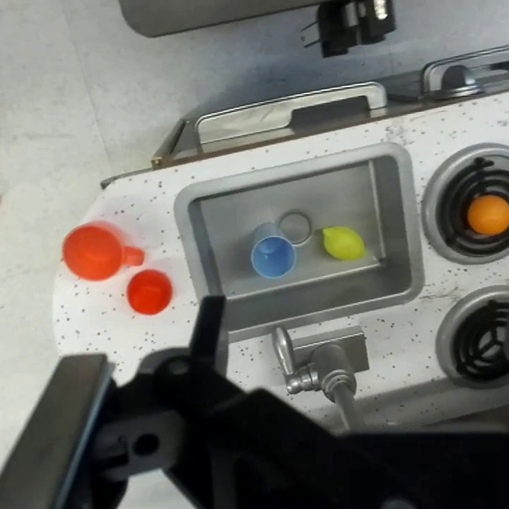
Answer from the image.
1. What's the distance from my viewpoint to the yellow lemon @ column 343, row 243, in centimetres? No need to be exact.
Relative to the camera, the yellow lemon @ column 343, row 243 sits at a depth of 59 centimetres.
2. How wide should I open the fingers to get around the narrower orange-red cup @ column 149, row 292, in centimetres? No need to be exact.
The narrower orange-red cup @ column 149, row 292 has a width of 5 centimetres.
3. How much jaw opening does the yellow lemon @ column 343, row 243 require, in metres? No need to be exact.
The real width of the yellow lemon @ column 343, row 243 is roughly 0.05 metres.
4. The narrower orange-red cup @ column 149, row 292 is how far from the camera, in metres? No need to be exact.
The narrower orange-red cup @ column 149, row 292 sits 0.53 metres from the camera.
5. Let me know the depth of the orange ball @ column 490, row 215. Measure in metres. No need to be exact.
The orange ball @ column 490, row 215 is at a depth of 0.52 metres.
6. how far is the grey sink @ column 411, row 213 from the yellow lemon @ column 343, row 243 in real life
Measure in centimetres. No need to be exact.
The distance of the yellow lemon @ column 343, row 243 from the grey sink @ column 411, row 213 is about 9 centimetres.
